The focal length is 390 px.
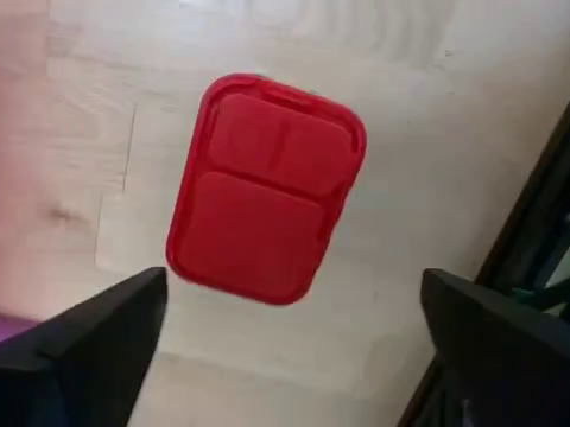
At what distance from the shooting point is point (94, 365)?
2.59 inches

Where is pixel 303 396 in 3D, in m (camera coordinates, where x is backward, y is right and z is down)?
(-0.237, 0.011, 0.114)

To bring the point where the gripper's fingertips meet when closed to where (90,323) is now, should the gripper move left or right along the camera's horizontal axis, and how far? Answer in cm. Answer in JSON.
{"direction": "left", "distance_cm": 3.7}

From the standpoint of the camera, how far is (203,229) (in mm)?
112

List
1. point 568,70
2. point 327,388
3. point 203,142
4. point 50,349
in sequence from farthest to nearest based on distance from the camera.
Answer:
point 327,388 → point 568,70 → point 203,142 → point 50,349

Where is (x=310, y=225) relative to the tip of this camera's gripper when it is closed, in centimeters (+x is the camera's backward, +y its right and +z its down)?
(-0.3, 0.5, -1.5)

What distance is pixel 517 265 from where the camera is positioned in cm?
19.2

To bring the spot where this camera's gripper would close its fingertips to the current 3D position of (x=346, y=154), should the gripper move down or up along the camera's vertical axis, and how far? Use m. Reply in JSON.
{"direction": "up", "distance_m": 0.035}

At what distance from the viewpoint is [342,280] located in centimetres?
20.9

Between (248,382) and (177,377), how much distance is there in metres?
0.044

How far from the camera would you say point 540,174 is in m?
0.184

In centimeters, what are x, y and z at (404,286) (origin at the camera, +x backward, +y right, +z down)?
(-21.1, 6.3, 3.9)

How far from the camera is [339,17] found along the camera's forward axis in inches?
6.48

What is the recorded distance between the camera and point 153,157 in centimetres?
18.4

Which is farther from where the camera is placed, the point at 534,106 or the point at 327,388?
the point at 327,388

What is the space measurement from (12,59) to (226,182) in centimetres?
13.9

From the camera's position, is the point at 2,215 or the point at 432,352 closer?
the point at 2,215

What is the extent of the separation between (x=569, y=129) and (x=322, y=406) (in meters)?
0.197

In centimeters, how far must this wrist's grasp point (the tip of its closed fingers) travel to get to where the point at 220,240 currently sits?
2.4

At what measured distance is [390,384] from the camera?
0.770ft

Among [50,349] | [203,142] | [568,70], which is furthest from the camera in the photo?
[568,70]

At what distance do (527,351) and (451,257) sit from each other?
139mm

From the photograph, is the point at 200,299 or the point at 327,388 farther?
the point at 327,388

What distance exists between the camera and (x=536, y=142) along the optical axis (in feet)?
0.608

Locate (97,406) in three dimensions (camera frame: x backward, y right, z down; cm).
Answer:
(-6.8, -3.5, 3.6)

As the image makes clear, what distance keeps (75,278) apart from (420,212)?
189mm
